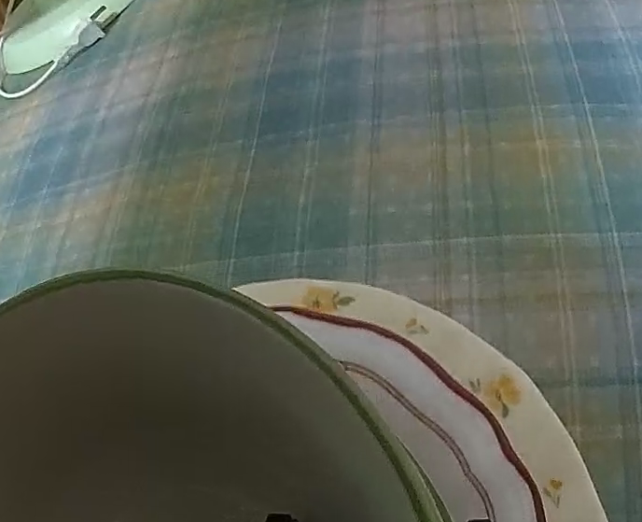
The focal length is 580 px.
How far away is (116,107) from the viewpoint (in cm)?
35.2

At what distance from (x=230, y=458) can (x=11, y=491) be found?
5.7 cm

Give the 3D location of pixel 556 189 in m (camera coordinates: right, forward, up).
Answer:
(0.097, 0.228, 0.034)

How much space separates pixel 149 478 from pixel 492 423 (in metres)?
0.09

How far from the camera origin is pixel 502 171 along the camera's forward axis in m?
0.24

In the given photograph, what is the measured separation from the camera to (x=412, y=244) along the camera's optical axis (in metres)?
0.23

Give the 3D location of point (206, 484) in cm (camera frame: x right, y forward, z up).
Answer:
(-2.6, 12.0, -4.9)

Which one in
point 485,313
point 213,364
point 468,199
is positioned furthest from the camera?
point 468,199

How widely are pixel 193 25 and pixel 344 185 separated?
20.1 cm

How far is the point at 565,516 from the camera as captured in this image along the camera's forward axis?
0.424 feet

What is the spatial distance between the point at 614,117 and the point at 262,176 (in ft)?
0.55

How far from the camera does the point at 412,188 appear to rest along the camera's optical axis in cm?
24.9

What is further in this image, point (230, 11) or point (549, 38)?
point (230, 11)

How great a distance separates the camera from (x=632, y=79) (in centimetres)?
24.8

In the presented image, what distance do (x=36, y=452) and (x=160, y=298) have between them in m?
0.06

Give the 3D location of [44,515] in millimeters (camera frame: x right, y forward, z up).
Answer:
(-70, 120, -58)

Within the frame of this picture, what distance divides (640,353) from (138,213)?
0.24 metres

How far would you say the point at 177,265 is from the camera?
266 mm

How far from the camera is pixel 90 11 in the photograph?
417mm

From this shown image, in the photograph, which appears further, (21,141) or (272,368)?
(21,141)

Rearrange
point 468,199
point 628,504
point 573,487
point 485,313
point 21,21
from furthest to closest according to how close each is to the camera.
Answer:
point 21,21, point 468,199, point 485,313, point 628,504, point 573,487

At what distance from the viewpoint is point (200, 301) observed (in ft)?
0.31

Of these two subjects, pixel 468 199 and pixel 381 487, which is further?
pixel 468 199
